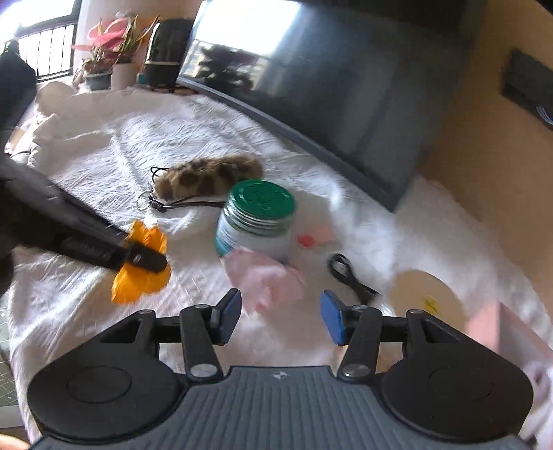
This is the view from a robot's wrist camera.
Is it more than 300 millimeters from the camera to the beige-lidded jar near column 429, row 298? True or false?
false
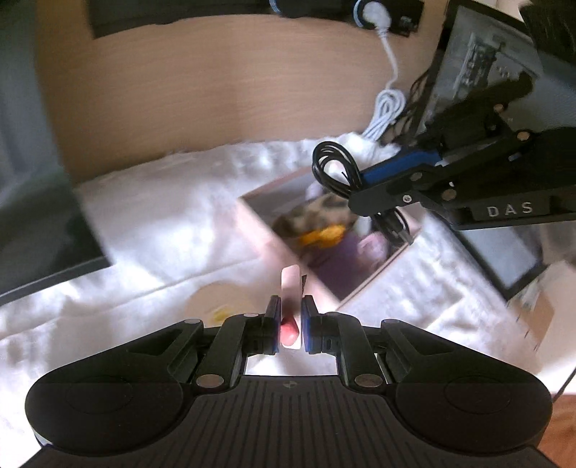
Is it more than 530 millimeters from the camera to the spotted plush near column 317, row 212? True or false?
false
